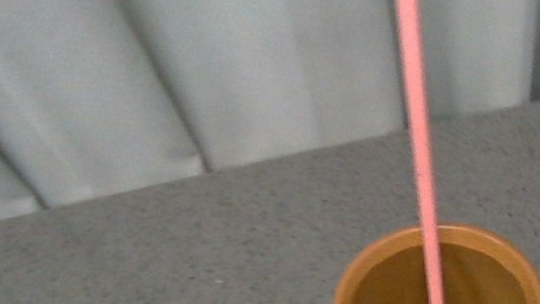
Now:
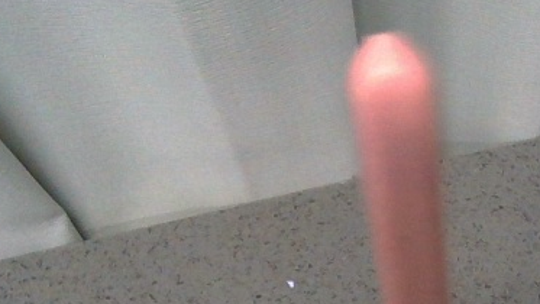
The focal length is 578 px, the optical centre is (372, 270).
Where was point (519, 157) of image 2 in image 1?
[504, 117]
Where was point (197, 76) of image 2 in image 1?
[294, 54]
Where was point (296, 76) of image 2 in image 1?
[353, 55]
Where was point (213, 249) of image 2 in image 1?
[296, 174]
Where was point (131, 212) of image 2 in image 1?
[240, 154]
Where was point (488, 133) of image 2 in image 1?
[485, 103]
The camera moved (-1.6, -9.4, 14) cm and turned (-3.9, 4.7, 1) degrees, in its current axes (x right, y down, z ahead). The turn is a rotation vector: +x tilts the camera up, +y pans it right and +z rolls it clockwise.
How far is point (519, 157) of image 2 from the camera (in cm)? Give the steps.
In image 1: (504, 117)
Lens distortion: small
With the camera's turn undone = (504, 117) rotated by (3.9, -4.7, -1) degrees = (454, 75)
Disparity in y = 75 − 157 = -82 px
Pixels from centre = 75 − 270 = -195 px
Depth = (focal length × move down − pixels from centre × move ahead) ÷ disparity = (578 × (-9.4) − (-195) × 14) ÷ (-82) = (-5433.2 − (-2730)) ÷ (-82) = -2703.2 ÷ (-82) = 33.0 cm
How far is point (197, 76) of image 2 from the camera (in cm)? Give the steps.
In image 1: (294, 54)
Lens distortion: small
With the camera's turn undone = (294, 54) rotated by (3.9, -4.7, -1) degrees = (238, 6)
Disparity in y = 6 − 76 = -70 px
Pixels from centre = 6 − 270 = -264 px
Depth = (focal length × move down − pixels from centre × move ahead) ÷ disparity = (578 × (-9.4) − (-264) × 14) ÷ (-70) = (-5433.2 − (-3696)) ÷ (-70) = -1737.2 ÷ (-70) = 24.8 cm
